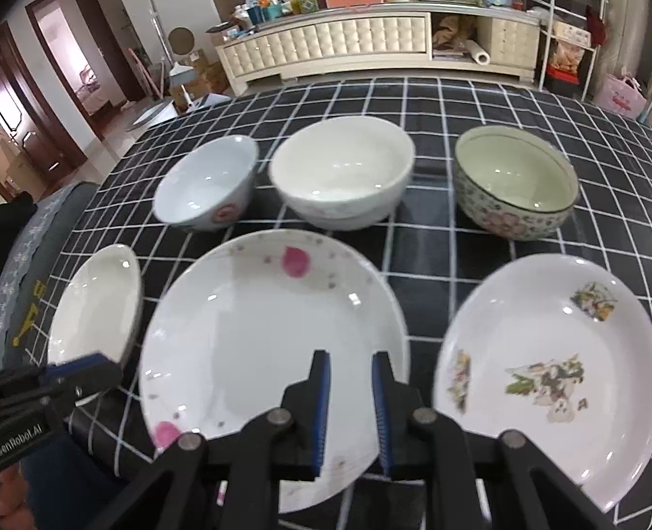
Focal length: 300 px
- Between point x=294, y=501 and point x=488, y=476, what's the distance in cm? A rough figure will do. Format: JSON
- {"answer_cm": 11}
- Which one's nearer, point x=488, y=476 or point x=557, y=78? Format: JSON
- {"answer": "point x=488, y=476"}
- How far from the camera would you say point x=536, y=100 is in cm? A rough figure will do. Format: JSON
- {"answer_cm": 31}
